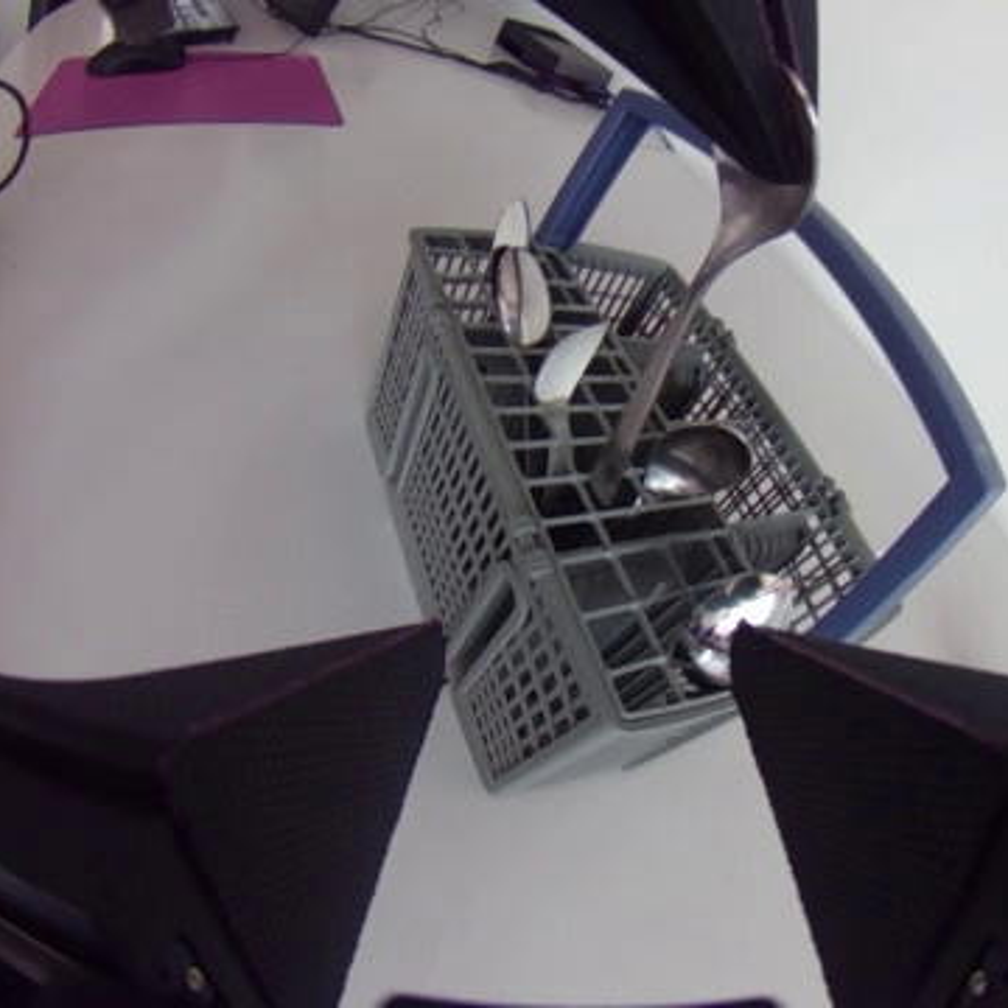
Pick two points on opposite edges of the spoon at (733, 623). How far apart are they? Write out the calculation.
True size ≈ 3.5 cm
Edge pixels: (693, 668), (778, 575)
Size in pixels = √((778 − 693)² + (668 − 575)²) = 126 px
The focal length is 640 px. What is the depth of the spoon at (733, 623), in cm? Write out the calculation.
Depth = focal length × true size ÷ size in pixels = 640 × 3.5 ÷ 126 = 17.8 cm
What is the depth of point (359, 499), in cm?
29.9
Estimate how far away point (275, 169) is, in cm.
44.4
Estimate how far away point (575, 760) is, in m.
0.185
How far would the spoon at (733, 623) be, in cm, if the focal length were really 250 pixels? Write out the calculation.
Depth = focal length × true size ÷ size in pixels = 250 × 3.5 ÷ 126 = 6.9 cm
